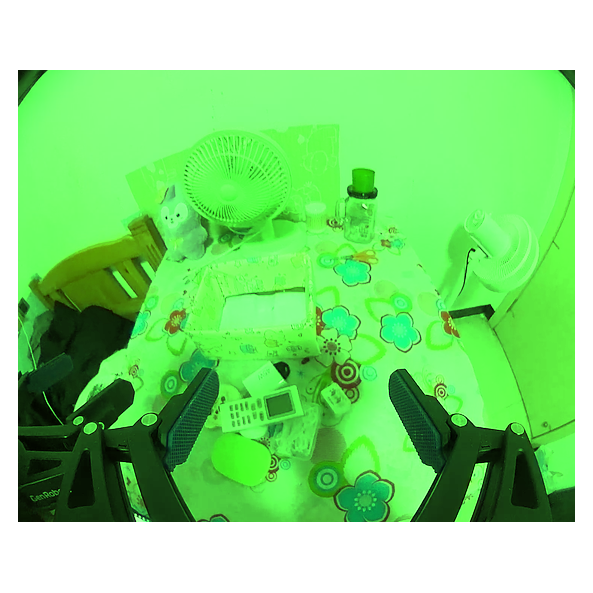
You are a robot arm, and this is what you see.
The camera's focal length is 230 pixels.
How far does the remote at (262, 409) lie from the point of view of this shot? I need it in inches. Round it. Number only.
11

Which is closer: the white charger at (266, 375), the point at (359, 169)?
white charger at (266, 375)

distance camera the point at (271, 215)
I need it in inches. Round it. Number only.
18

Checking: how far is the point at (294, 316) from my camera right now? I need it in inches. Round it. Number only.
17

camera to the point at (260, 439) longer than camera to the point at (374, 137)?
no

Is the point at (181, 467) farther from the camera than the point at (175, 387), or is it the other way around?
point at (175, 387)

